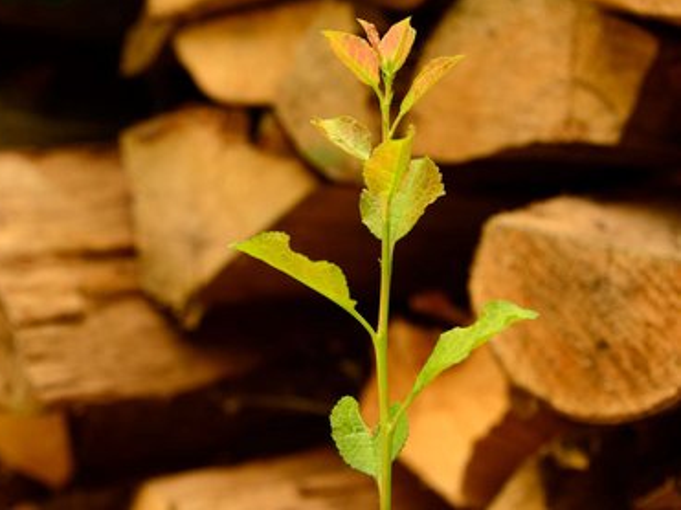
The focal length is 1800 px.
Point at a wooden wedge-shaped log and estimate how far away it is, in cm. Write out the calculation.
Position in the image: (531, 70)
Edges: (417, 105), (656, 41)
Size in pixels = sqrt((656 - 417)^2 + (105 - 41)^2) = 247 px
Actual size ≈ 15.0 cm
Distance from the camera = focal length * actual size / size in pixels = 1800 * 15.0 / 247 = 109.3 cm
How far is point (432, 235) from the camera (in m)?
1.339
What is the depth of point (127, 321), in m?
1.438
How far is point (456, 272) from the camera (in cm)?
141.0
